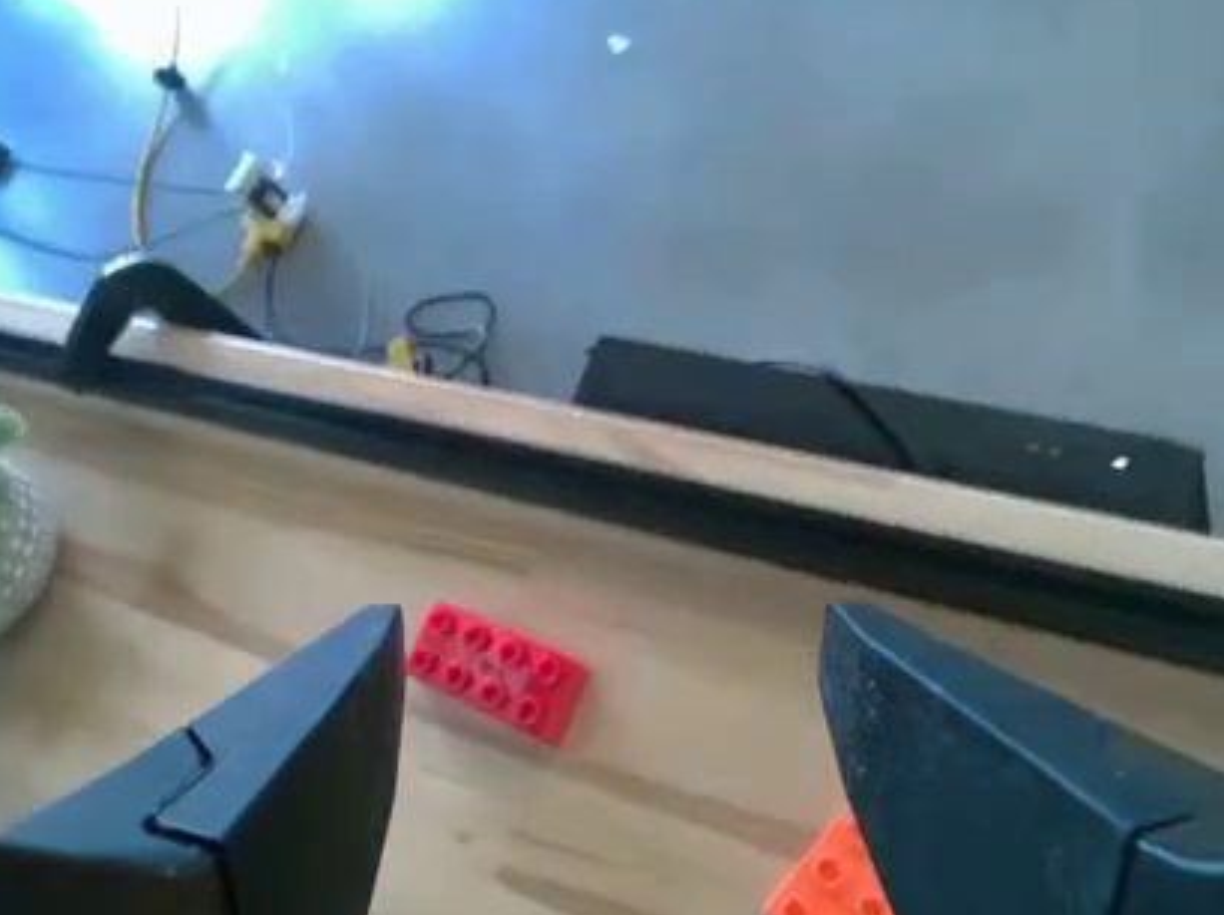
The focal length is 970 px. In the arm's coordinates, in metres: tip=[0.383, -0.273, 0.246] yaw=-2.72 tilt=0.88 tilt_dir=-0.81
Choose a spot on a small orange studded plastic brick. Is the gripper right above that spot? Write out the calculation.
Small orange studded plastic brick: at (827, 907)
Going straight down, the gripper lands at: (850, 842)
Gap right in the image: about -0.007 m
Gap up in the image: about -0.021 m
Image right, in the arm's axes = (cos(yaw), sin(yaw)) = (cos(-2.72), sin(-2.72)) = (-0.912, -0.409)
Image up, in the arm's axes = (-sin(yaw), cos(yaw)) = (0.409, -0.912)
Move = gap right * image right + gap up * image up = -0.007 * (-0.912, -0.409) + (-0.021) * (0.409, -0.912) = (-0.002, 0.022) m
Target = tip + move = (0.383, -0.273) + (-0.002, 0.022) = (0.381, -0.251) m
Length of the move = sqrt((-0.002)^2 + 0.022^2) = 0.022 m
Lined up (within 0.02 m)? 0.022 >= 0.02, so no
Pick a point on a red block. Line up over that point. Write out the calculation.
Red block: at (489, 665)
Going straight down, the gripper lands at: (850, 842)
Gap right in the image: about -0.120 m
Gap up in the image: about 0.065 m
Image right, in the arm's axes = (cos(yaw), sin(yaw)) = (cos(-2.72), sin(-2.72)) = (-0.912, -0.409)
Image up, in the arm's axes = (-sin(yaw), cos(yaw)) = (0.409, -0.912)
Move = gap right * image right + gap up * image up = -0.120 * (-0.912, -0.409) + 0.065 * (0.409, -0.912) = (0.136, -0.010) m
Target = tip + move = (0.383, -0.273) + (0.136, -0.010) = (0.519, -0.283) m
Length of the move = sqrt(0.136^2 + (-0.010)^2) = 0.136 m
Already lined up (within 0.02 m)? 0.136 >= 0.02, so no
